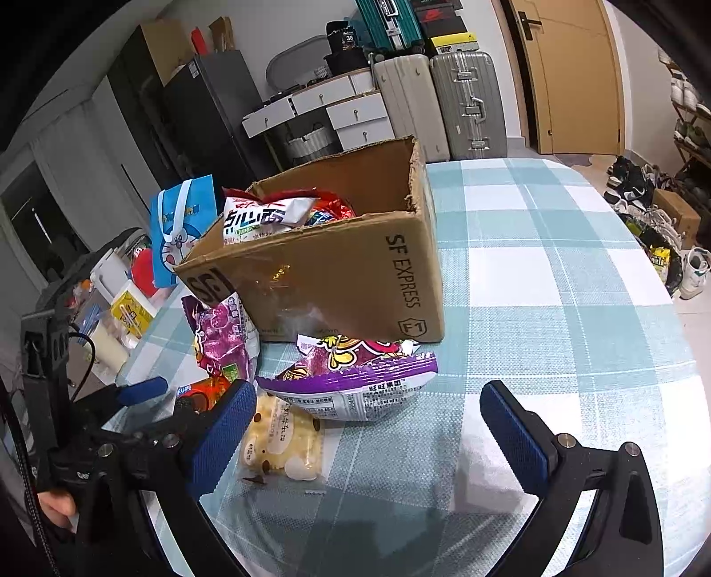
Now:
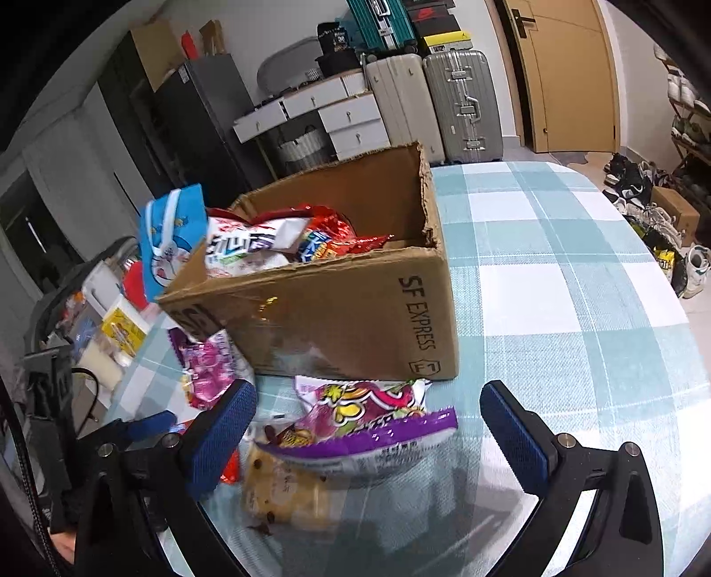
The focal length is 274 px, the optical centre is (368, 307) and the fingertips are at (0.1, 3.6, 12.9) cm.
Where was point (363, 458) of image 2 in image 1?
[352, 394]
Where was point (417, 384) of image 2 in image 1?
[406, 343]
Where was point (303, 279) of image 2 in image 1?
[308, 240]
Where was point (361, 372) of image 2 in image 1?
[356, 333]
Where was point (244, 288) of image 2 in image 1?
[257, 250]
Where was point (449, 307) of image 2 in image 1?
[432, 268]
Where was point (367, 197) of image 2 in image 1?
[367, 184]
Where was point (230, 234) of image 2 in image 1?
[246, 209]
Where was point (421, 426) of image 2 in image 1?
[405, 368]
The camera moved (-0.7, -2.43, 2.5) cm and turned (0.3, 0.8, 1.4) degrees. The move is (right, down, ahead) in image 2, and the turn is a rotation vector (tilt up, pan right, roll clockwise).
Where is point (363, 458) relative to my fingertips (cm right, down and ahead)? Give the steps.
In image 1: (352, 394)
Lens distortion: too large to triangulate
Estimated depth ≈ 11.8 cm
Right of the camera ≈ -0.2 cm
Down from the camera ≈ 7.3 cm
Offset = (right, down, depth) - fingertips = (-0.2, 7.3, 11.8) - (0.1, 3.6, 12.9) = (-0.3, 3.7, -1.1) cm
Between the fingers? no
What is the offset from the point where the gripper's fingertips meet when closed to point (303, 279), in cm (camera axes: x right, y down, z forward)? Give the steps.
In image 1: (308, 240)
Lens distortion: too large to triangulate
Estimated depth ≈ 12.8 cm
Right of the camera = (x - centre x) · depth / focal length = (303 - 368) · 12.8 / 274 = -3.0 cm
Down from the camera = (y - centre y) · depth / focal length = (279 - 307) · 12.8 / 274 = -1.3 cm
Offset = (right, down, depth) - fingertips = (-3.0, -1.3, 12.8) - (0.1, 3.6, 12.9) = (-3.1, -4.9, -0.1) cm
Between the fingers? no
